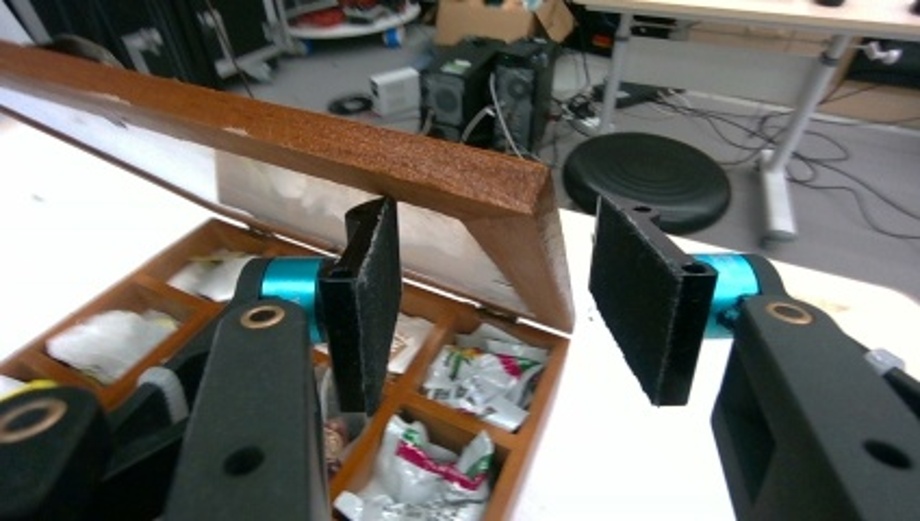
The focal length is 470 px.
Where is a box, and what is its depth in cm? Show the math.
Location: (506, 22)
Edges: (437, 22), (573, 22)
Span in the image = 573 - 437 = 136 px
Actual span ≈ 70.3 cm
Distance from the camera = focal length × actual span / span in the image = 470 × 70.3 / 136 = 242.9 cm
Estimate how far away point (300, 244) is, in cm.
30.0
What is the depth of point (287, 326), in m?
0.070
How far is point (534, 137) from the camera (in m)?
1.789
